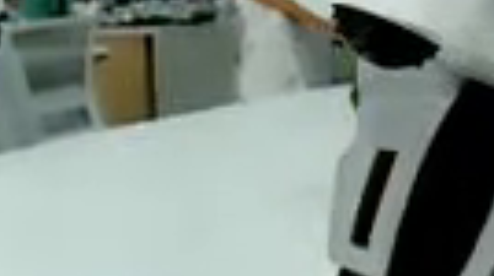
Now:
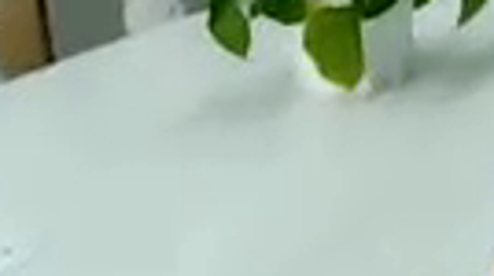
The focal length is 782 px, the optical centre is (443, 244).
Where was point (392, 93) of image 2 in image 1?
out of view
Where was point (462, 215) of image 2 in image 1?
out of view
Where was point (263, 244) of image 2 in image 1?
out of view
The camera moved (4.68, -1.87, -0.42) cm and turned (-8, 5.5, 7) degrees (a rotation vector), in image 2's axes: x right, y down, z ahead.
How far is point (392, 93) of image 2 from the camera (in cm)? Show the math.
In image 1: out of view, so can't triangulate
Depth ≈ 84.3 cm
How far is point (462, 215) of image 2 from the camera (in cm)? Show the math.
In image 1: out of view, so can't triangulate
Depth ≈ 54.1 cm
